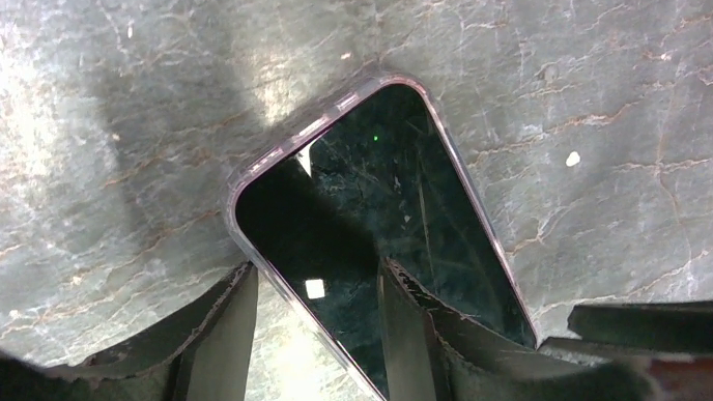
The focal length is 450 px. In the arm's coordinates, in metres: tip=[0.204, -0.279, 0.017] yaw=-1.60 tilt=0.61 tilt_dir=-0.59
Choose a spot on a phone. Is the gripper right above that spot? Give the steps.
Phone: at (355, 196)
Going straight down, the gripper lands at: (312, 265)
Error right in the image: about 0.015 m
Error up in the image: about 0.023 m
Image right, in the arm's axes = (cos(yaw), sin(yaw)) = (cos(-1.60), sin(-1.60)) = (-0.029, -1.000)
Image up, in the arm's axes = (-sin(yaw), cos(yaw)) = (1.000, -0.029)
Move = error right * image right + error up * image up = 0.015 * (-0.029, -1.000) + 0.023 * (1.000, -0.029) = (0.023, -0.016) m
New position = tip + move = (0.204, -0.279) + (0.023, -0.016) = (0.227, -0.295) m
Length of the move = sqrt(0.023^2 + (-0.016)^2) = 0.028 m
Lined up (within 0.02 m)? 0.028 >= 0.02, so no
